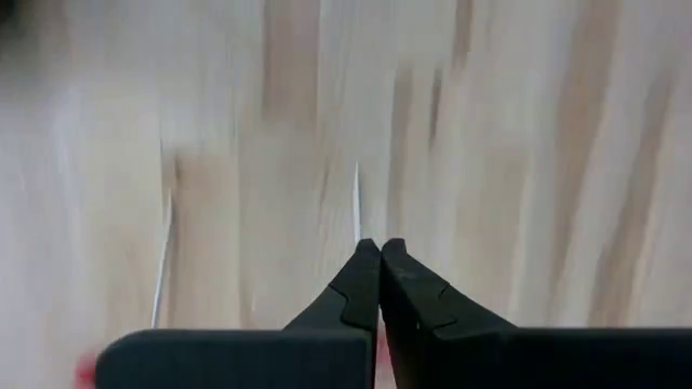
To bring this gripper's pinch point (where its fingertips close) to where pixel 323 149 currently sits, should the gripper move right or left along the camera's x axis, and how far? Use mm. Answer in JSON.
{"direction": "left", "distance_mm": 24}

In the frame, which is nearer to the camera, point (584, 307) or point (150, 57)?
point (150, 57)

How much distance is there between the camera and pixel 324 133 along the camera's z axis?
202 mm

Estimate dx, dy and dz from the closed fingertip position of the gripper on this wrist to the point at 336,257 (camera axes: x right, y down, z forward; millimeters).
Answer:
(-17, 18, 106)

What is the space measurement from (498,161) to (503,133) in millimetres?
17

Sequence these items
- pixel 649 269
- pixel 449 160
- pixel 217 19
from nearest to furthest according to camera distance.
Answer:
pixel 217 19 < pixel 449 160 < pixel 649 269

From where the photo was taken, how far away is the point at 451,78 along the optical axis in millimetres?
202

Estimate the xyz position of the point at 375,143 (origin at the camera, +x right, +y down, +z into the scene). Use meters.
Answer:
(0.016, -0.032, 0.205)

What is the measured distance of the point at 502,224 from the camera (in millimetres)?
222

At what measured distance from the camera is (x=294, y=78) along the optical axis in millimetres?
195

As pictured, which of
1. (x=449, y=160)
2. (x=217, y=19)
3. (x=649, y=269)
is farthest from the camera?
(x=649, y=269)

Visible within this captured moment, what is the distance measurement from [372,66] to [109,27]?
141 millimetres

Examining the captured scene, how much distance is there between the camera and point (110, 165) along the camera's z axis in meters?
0.19

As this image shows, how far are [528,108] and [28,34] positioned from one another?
0.907 feet

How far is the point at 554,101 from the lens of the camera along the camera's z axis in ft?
0.69

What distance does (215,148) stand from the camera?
7.78 inches

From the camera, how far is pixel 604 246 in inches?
9.14

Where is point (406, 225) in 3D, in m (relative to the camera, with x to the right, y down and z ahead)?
(0.036, 0.017, 0.216)

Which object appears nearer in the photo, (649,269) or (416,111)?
(416,111)

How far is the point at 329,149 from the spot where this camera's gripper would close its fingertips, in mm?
107

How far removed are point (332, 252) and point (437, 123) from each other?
99 millimetres

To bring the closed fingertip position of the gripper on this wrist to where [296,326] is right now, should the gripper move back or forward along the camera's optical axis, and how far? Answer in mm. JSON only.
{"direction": "back", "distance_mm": 51}

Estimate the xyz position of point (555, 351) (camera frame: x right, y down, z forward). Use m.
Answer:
(0.021, 0.016, 0.036)

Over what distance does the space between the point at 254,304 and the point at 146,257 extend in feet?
0.23

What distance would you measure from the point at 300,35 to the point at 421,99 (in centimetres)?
7.7

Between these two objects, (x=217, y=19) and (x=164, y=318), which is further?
(x=164, y=318)

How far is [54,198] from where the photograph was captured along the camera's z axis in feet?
0.64
